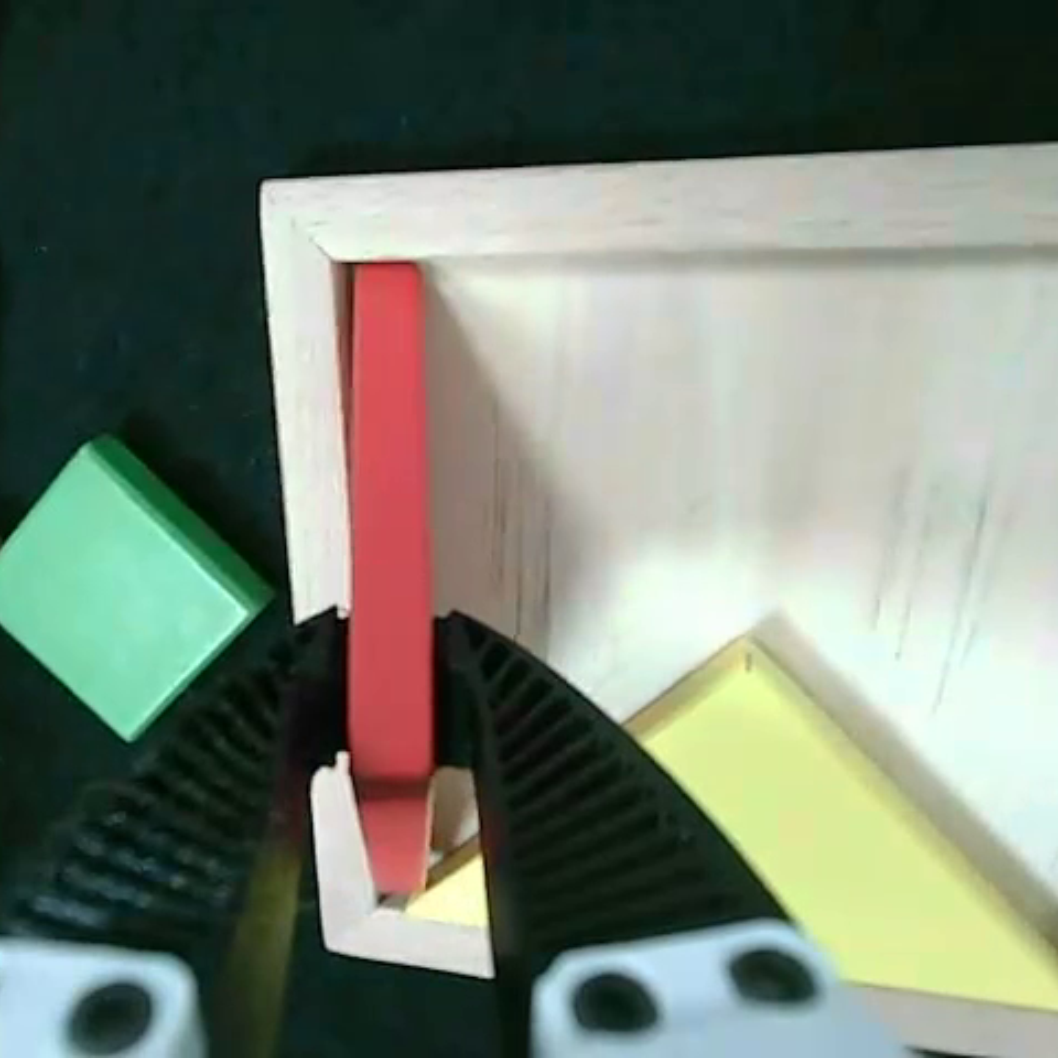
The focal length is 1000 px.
1. Quick check: the green square wider than 58 mm?
No.
2. Give me the range from the camera to the yellow triangle at (854, 860). I need it in mm.
143
3. Give the depth of the green square relative to the camera. I need it in mm.
152
4. Say the depth of the square wooden tray. I need it in mm.
127
